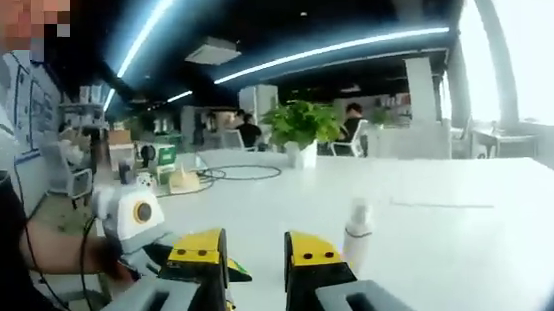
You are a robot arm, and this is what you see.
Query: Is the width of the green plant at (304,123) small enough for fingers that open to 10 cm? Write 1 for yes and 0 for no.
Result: 0
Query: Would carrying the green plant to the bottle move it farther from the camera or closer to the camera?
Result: Closer.
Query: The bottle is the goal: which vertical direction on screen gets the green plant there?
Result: Down.
